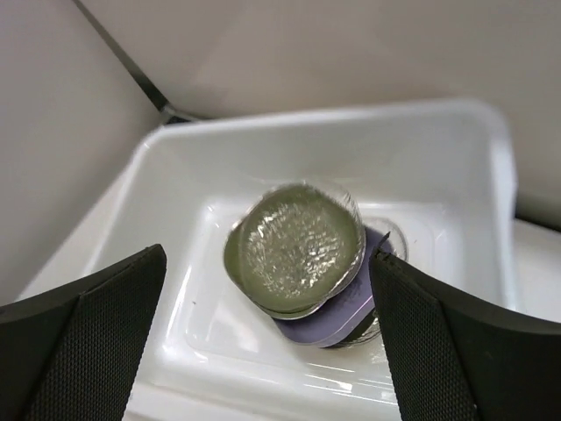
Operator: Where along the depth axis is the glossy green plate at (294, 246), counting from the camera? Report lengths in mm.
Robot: Roughly 399 millimetres.
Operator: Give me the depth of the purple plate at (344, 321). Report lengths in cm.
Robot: Close to 33.4 centimetres.
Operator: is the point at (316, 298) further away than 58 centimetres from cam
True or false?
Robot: false
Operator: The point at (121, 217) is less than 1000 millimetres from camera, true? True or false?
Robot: true
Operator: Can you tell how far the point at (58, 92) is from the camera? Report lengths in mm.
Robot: Roughly 587 millimetres.
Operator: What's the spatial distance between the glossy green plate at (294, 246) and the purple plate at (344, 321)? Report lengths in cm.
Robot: About 10.5 centimetres apart.
